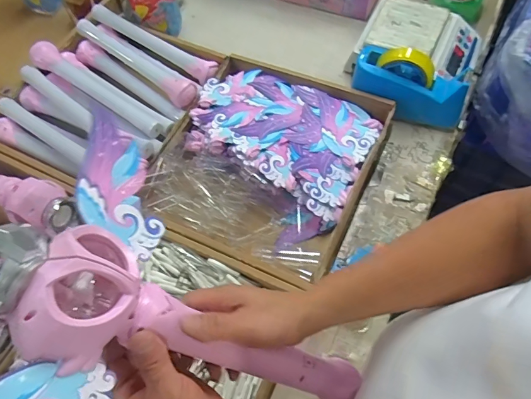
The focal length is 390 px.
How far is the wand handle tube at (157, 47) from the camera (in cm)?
80.8
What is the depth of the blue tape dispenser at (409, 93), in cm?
69.6
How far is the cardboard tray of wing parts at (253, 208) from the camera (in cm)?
67.9
